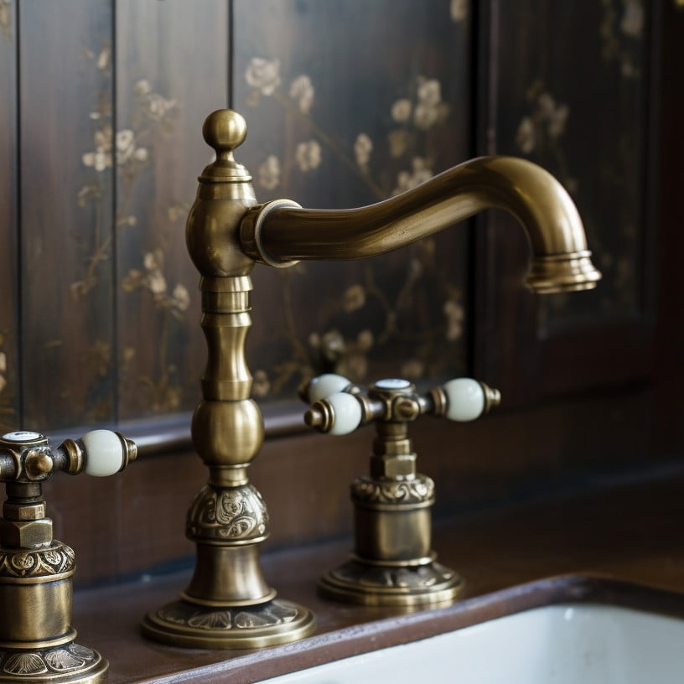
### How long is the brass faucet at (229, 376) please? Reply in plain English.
Looks like 21.4cm.

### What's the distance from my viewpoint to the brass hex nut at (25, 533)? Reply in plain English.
About 77.2cm.

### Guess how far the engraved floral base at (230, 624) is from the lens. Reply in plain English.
Somewhere near 82.9cm.

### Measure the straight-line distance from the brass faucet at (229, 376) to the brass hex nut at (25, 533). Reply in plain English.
About 10.7cm.

